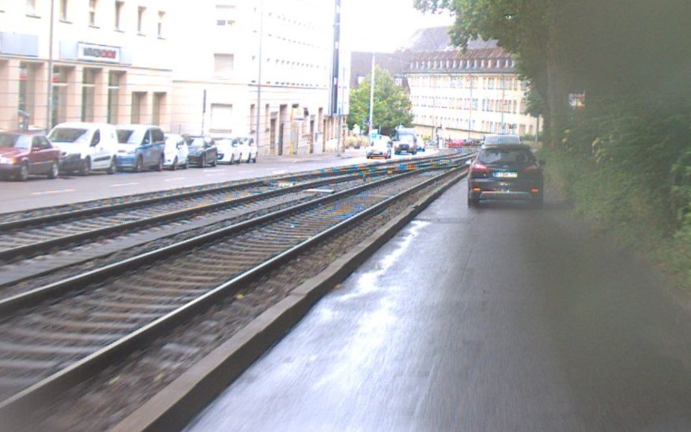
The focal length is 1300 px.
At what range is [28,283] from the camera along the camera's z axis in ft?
45.9

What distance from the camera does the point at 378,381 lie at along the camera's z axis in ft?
28.0

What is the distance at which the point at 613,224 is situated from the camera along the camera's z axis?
2159 centimetres

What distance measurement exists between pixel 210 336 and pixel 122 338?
0.74m

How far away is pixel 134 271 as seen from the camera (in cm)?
1536

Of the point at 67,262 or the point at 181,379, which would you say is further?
the point at 67,262

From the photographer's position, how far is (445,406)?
25.2 feet

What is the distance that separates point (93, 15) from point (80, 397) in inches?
2215

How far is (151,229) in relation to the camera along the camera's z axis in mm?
22283

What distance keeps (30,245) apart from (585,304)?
1008cm

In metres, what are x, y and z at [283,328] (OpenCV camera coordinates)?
(-0.47, 0.83, 10.31)

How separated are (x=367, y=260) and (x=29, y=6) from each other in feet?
133

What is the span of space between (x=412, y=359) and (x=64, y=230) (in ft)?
43.8

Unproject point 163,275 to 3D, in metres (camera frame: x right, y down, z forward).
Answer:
(-2.06, 0.64, 15.41)

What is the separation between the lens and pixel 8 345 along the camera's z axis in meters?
10.7

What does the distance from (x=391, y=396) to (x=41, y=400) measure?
2.04m

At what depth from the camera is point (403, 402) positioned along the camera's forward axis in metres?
7.94

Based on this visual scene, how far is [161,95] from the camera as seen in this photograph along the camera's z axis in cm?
7480

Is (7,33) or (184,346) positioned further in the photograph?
(7,33)

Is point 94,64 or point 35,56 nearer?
point 35,56

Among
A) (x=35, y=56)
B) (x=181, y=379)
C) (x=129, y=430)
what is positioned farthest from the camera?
(x=35, y=56)

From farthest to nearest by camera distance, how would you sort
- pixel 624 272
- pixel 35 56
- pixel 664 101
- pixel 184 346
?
pixel 35 56, pixel 664 101, pixel 624 272, pixel 184 346

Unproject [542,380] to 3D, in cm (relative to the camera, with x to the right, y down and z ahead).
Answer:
(129, 104, 853)
